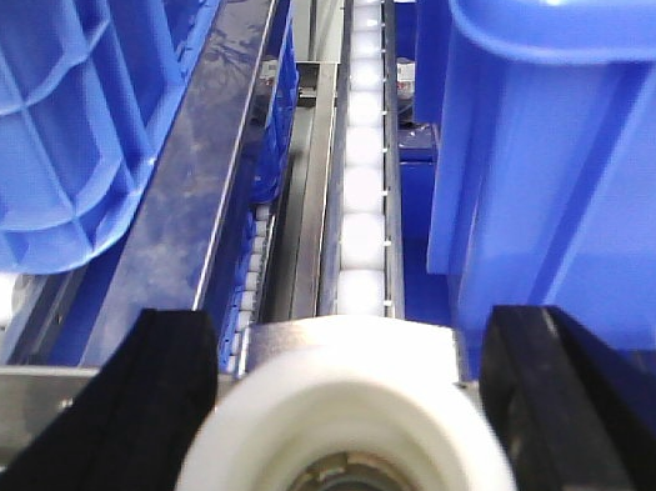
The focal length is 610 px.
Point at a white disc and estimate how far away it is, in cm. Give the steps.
Position in the image: (347, 431)
Edges: (203, 424), (486, 424)
Apparent span = 486 - 203 = 283 px
Actual span ≈ 4.0 cm
Depth = focal length · actual span / apparent span = 610 · 4.0 / 283 = 8.6 cm
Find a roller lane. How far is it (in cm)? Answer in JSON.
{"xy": [362, 155], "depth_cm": 32.2}
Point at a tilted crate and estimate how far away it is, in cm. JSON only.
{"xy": [61, 93], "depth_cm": 24.1}
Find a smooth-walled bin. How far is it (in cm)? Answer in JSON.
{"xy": [572, 93], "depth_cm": 15.5}
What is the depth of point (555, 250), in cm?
20.2
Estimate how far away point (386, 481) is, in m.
0.094
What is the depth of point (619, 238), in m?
0.197
